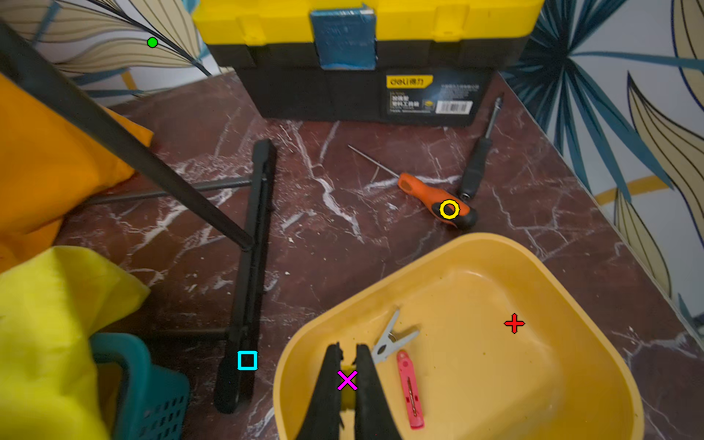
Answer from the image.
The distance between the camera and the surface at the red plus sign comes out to 24.5 cm.
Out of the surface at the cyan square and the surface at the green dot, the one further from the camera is the surface at the green dot.
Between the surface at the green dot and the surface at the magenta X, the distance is 62.9 cm.
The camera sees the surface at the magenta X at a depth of 8.0 cm.
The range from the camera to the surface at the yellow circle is 28.0 cm.
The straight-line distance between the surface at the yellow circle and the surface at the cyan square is 26.3 cm.
